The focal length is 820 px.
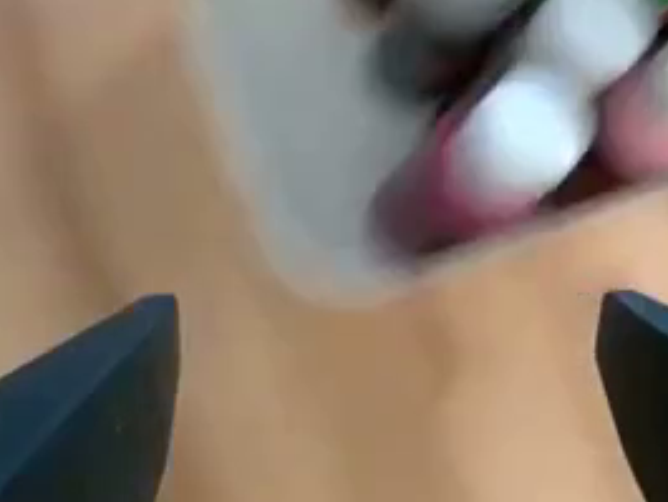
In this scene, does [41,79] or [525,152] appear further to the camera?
[41,79]

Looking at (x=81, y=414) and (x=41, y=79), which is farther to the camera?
(x=41, y=79)

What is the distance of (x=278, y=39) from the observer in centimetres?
29.5

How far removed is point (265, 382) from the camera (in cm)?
27.1

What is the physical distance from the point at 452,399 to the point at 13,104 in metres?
0.18

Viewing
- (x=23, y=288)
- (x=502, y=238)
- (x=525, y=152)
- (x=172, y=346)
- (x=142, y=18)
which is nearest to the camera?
(x=172, y=346)

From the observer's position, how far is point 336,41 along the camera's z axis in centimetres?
29.9

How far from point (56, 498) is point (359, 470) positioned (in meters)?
0.21

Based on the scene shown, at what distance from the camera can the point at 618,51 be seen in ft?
0.66

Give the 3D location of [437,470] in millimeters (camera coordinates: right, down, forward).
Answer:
(34, 72, 276)

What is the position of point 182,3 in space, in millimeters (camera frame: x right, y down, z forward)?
(-55, -90, 293)

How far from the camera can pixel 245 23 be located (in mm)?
294

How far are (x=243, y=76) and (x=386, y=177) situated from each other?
63 millimetres

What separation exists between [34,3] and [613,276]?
230mm

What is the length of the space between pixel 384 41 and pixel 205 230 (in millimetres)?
87

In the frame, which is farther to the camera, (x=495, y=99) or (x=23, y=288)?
(x=23, y=288)

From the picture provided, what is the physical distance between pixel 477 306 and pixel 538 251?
32 mm

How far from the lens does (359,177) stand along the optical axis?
28.9 cm

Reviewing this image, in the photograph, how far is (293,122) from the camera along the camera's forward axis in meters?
0.29

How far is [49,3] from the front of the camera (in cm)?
28.3

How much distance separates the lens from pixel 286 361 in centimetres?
27.4

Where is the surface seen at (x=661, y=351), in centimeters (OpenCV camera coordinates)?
(3.7, 1.1, 9.4)

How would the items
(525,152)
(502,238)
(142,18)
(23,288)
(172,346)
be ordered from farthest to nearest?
(142,18) → (23,288) → (502,238) → (525,152) → (172,346)
